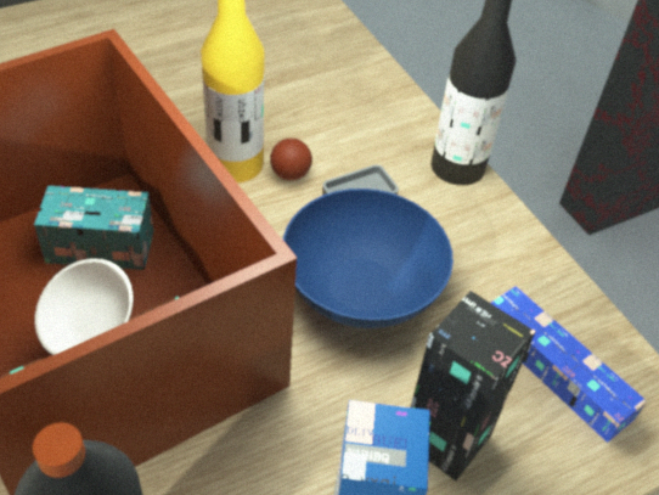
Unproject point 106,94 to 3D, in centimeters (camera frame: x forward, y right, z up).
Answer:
(101.2, -26.9, 18.5)

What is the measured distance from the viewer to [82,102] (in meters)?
1.00

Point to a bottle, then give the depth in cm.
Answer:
[477,88], 102.7 cm

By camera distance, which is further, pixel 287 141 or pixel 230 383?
pixel 287 141

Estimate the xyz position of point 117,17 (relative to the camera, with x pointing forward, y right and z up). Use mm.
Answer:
(1355, -342, 371)

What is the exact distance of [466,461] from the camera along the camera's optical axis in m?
0.85

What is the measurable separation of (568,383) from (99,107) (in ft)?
2.07

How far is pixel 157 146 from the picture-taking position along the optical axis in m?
0.96

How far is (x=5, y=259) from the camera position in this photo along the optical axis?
3.332ft

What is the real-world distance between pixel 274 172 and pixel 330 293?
20.3cm

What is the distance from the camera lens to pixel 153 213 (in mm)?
1080

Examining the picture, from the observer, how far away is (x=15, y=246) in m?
1.03

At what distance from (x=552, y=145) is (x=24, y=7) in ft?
5.64

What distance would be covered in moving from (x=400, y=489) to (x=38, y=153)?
24.66 inches

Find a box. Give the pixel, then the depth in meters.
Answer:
(573, 370), 0.918 meters

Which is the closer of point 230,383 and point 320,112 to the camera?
point 230,383

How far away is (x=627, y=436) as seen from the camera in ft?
3.01

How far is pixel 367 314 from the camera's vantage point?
39.15 inches

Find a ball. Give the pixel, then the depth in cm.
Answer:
[291,159], 109.6 cm

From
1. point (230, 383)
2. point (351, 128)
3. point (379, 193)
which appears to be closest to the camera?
point (230, 383)
